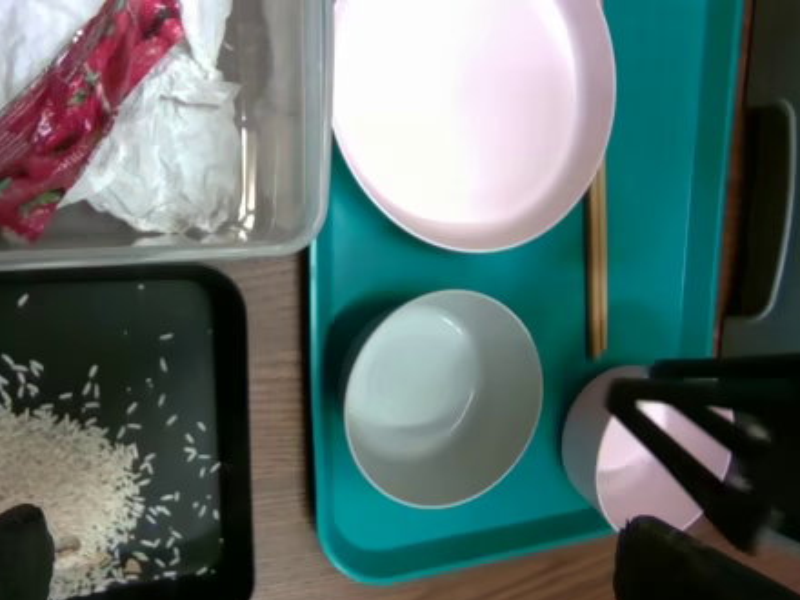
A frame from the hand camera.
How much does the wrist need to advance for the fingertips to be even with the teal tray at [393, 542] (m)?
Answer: 0.207 metres in the pointing direction.
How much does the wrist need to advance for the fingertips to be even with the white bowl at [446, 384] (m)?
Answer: 0.246 metres in the pointing direction.
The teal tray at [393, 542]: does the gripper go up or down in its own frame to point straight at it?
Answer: In the tool frame, pointing straight at the teal tray at [393, 542] requires the gripper to move down.
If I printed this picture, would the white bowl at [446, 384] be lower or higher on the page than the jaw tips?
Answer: In the picture, the white bowl at [446, 384] appears higher than the jaw tips.
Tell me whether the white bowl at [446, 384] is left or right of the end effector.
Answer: The answer is right.
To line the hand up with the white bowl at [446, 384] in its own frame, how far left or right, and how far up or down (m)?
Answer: Move the gripper 0.068 metres to the right and 0.121 metres down.
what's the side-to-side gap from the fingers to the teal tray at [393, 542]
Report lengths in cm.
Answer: Estimate: 3.6 centimetres to the right.
